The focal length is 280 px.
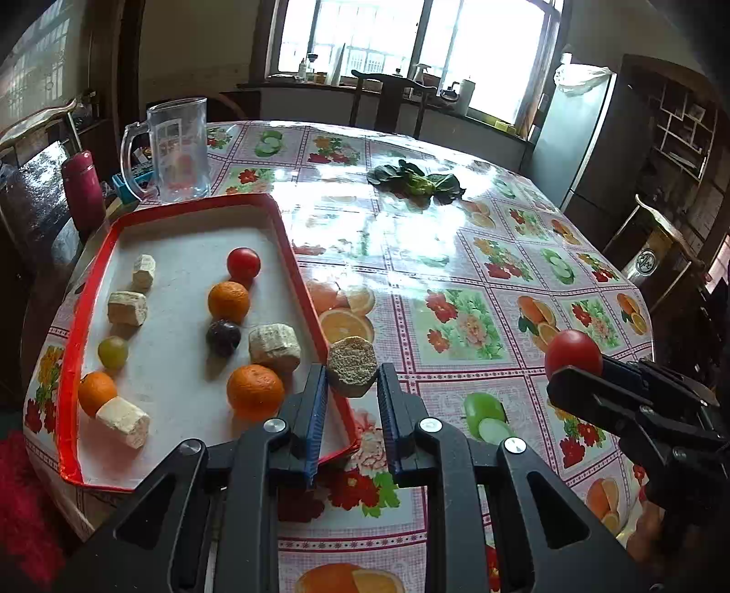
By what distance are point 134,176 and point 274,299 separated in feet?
1.16

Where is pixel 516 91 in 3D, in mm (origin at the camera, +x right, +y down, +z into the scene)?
(1125, -1420, 1267)

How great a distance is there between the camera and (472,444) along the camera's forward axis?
0.07m

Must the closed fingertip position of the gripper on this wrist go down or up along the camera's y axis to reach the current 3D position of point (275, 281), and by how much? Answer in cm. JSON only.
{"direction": "up", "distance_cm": 5.2}

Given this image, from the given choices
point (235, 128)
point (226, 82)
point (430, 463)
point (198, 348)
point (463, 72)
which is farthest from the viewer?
point (463, 72)

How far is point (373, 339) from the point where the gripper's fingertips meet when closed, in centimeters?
10.3

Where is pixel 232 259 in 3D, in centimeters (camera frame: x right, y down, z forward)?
(-10.6, -3.5, 23.4)

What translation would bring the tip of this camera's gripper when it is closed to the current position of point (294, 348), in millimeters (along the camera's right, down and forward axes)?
(-37, -3, 50)

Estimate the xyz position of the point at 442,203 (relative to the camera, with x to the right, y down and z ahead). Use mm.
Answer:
(157, -165, 446)

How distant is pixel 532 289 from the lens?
1.079 feet

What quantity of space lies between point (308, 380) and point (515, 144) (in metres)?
2.04

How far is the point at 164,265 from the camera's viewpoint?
0.24m

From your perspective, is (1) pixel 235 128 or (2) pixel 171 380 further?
(1) pixel 235 128

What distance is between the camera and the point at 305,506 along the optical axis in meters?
0.14

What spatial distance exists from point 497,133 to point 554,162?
0.42m

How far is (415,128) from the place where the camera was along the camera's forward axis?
1.33 m

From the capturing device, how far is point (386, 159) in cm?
49.4

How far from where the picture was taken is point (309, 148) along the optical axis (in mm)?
463

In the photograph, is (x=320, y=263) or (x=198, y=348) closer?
(x=198, y=348)

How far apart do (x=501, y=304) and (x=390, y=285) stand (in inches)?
5.39

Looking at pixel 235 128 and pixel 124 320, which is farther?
pixel 235 128

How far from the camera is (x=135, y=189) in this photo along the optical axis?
0.26m

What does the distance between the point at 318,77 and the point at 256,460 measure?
5.899 ft

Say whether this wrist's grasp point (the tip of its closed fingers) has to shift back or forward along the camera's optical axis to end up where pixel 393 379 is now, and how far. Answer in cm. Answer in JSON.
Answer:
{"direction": "back", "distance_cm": 2.4}

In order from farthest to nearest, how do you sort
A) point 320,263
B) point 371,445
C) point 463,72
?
1. point 463,72
2. point 320,263
3. point 371,445

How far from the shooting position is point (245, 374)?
6.20 inches

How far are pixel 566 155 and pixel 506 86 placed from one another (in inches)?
25.48
